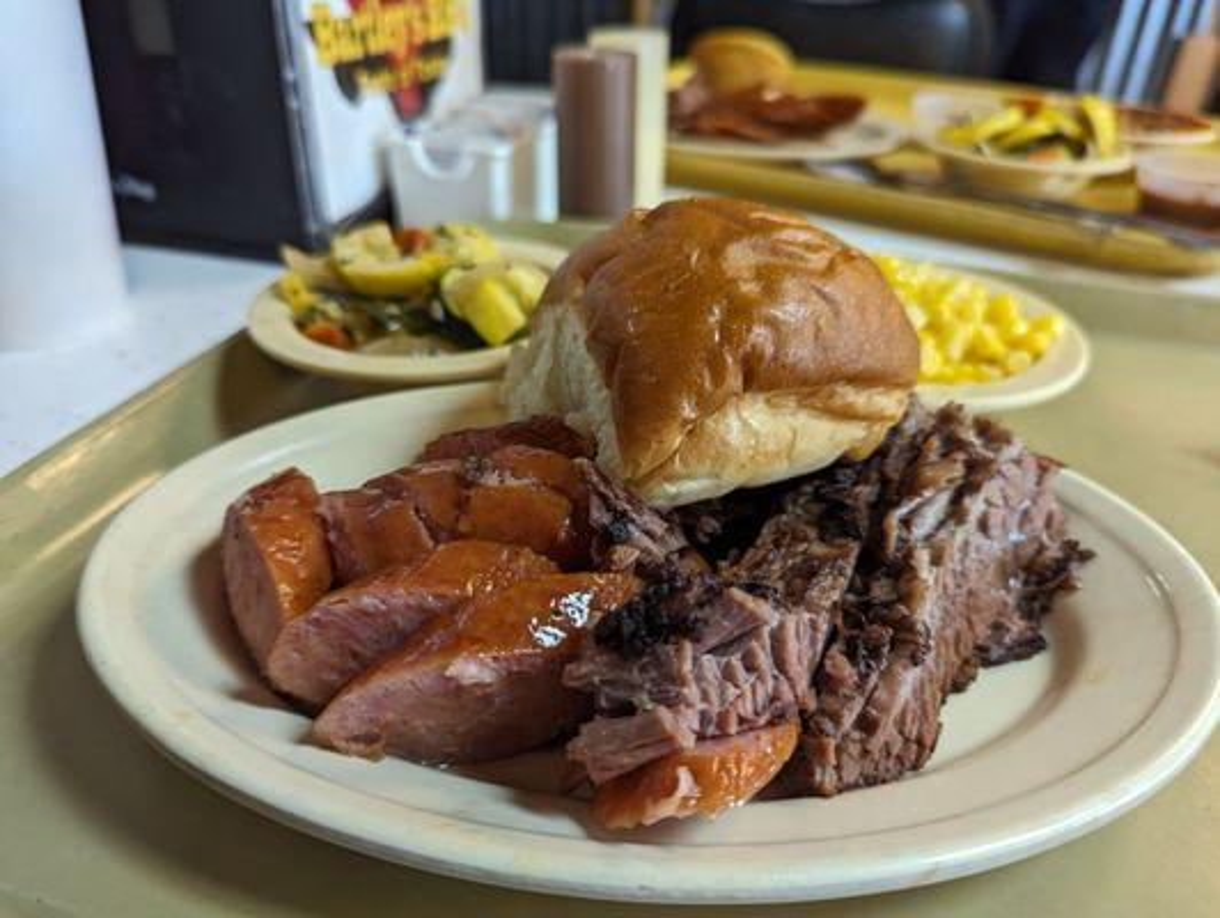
Of the plate of pickle and squash at <404, 304> and the bread bun in background at <716, 349>, which sits deeper in the scene? Answer in a sentence.
Measured from the camera, the farther of the plate of pickle and squash at <404, 304> and the bread bun in background at <716, 349> is the plate of pickle and squash.

Find the distance between the white bowl of corn and the camera. (in centimeters) Answer in a sentence.
Looking through the camera, the white bowl of corn is about 51.3 centimetres away.

Which has the larger depth value, the spot at pixel <24, 590> or the white oval plate at <384, 366>? Answer in a sentence.
Of the spot at pixel <24, 590> and the white oval plate at <384, 366>, the one sitting further away is the white oval plate at <384, 366>.

So how far away from us is the spot at pixel <1115, 411> in this picture in centimeters? Answer in a sentence.
The spot at pixel <1115, 411> is at a depth of 49.5 centimetres.

